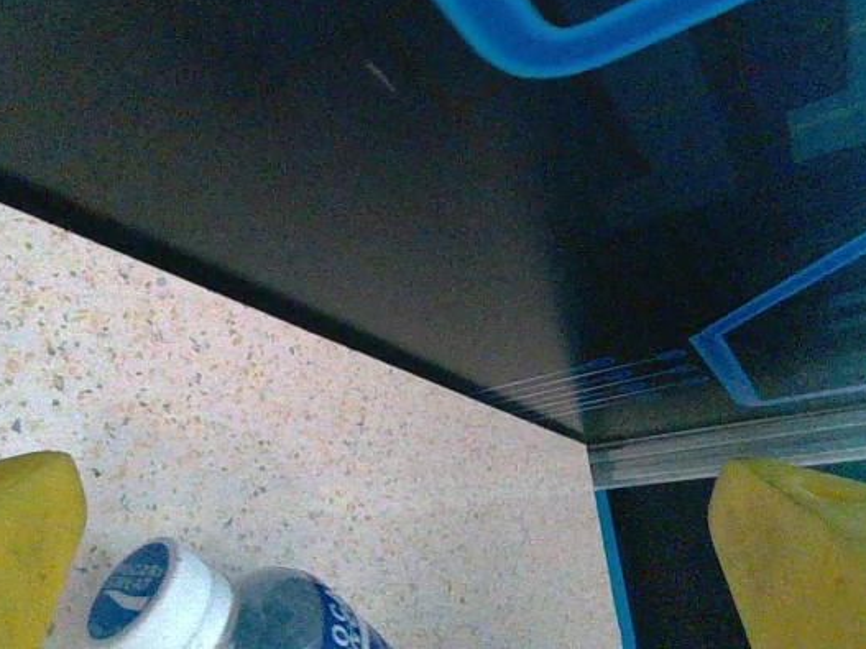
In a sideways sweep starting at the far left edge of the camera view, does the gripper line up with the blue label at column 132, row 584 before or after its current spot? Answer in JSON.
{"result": "before"}

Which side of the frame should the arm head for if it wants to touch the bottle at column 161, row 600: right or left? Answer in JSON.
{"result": "left"}

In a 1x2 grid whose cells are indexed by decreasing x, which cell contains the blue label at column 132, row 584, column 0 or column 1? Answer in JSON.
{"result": "column 1"}

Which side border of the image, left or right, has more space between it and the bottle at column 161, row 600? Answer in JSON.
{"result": "right"}

